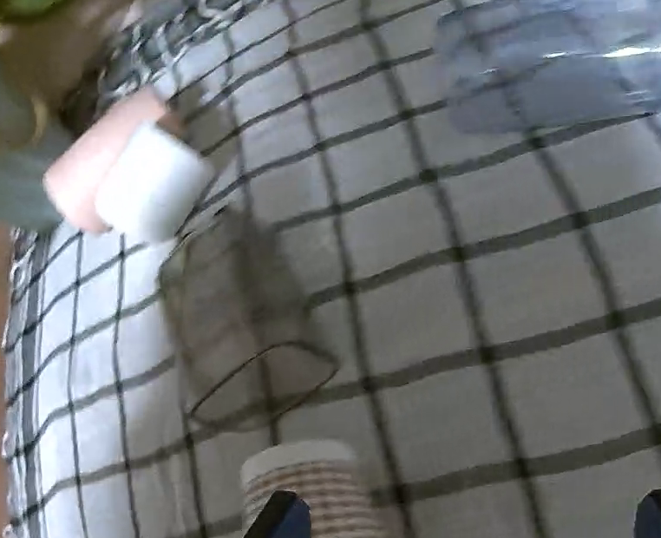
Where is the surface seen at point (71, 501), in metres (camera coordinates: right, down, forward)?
(-0.197, 0.152, 0.329)

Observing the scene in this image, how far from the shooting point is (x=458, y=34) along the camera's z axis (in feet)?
0.764

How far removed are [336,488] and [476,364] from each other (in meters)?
0.082

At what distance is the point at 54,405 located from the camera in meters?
0.374

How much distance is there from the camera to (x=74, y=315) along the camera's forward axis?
401 millimetres

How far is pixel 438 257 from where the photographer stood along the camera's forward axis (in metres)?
0.256

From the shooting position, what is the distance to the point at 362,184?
299mm

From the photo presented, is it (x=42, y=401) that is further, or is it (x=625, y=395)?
(x=42, y=401)

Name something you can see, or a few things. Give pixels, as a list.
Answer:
- bluish clear cup [569,56]

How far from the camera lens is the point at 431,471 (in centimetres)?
21.4

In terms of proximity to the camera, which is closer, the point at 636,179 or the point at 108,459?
the point at 636,179

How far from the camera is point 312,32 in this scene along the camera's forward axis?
39.2cm

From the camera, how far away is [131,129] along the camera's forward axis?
35.5 centimetres

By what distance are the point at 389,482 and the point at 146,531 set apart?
16.6 cm

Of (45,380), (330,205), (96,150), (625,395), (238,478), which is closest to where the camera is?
(625,395)

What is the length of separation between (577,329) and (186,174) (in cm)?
25.0

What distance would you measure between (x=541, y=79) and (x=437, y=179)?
8.2 cm

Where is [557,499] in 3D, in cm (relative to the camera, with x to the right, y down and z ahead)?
(8.7, 9.1, 18.3)
